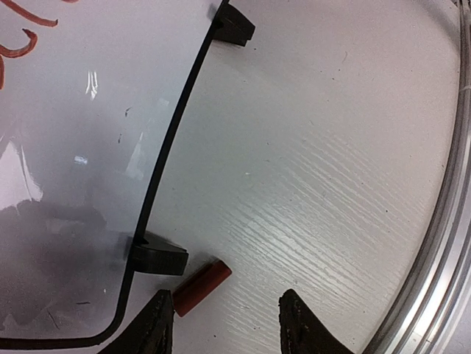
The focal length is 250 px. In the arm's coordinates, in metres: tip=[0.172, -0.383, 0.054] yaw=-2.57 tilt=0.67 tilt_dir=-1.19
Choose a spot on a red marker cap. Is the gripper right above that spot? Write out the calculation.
Red marker cap: pixel (200, 287)
Spot straight below the gripper: (218, 276)
Error right in the picture ~ -0.011 m
Error up in the picture ~ -0.007 m
Picture right, in the arm's axes = (cos(yaw), sin(yaw)) = (cos(-2.57), sin(-2.57)) = (-0.841, -0.541)
Picture up, in the arm's axes = (-sin(yaw), cos(yaw)) = (0.541, -0.841)
Move = error right * picture right + error up * picture up = -0.011 * (-0.841, -0.541) + (-0.007) * (0.541, -0.841) = (0.005, 0.012) m
Goal = tip + move = (0.172, -0.383) + (0.005, 0.012) = (0.177, -0.371) m
Length of the move = sqrt(0.005**2 + 0.012**2) = 0.013 m
Lined up (within 0.02 m)? 0.013 < 0.02, so yes
